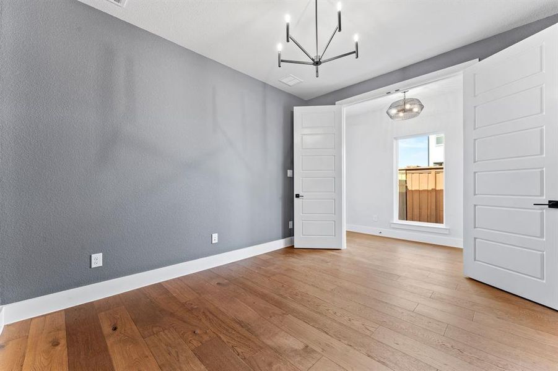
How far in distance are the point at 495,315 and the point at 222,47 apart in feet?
12.6

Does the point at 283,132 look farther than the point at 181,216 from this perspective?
Yes

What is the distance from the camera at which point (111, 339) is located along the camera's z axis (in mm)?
1590

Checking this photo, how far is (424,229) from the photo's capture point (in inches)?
173

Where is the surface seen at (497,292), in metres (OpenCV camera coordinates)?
(2.18, 1.07, 2.28)

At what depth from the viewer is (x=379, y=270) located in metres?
2.88

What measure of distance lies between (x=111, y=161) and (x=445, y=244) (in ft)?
17.1

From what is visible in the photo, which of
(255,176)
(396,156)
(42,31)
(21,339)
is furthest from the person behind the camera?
(396,156)

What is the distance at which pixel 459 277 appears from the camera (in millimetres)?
2641

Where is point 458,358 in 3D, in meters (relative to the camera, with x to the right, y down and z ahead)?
(1.09, 1.05, 1.38)

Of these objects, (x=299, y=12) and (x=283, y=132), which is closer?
(x=299, y=12)

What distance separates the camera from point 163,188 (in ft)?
8.61

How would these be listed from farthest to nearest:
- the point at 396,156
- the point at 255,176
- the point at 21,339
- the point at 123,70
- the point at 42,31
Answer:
the point at 396,156 → the point at 255,176 → the point at 123,70 → the point at 42,31 → the point at 21,339

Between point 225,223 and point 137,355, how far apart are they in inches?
73.0

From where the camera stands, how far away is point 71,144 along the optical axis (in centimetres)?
206

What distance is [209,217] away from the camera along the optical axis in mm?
3039

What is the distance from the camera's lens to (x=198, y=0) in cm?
211

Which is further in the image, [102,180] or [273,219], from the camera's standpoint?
[273,219]

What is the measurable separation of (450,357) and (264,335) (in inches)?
46.3

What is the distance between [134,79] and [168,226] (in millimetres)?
1638

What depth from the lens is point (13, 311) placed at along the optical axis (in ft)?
5.86

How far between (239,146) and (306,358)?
8.88 feet

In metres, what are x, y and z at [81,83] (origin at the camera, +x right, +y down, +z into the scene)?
(-1.84, -0.95, 2.12)
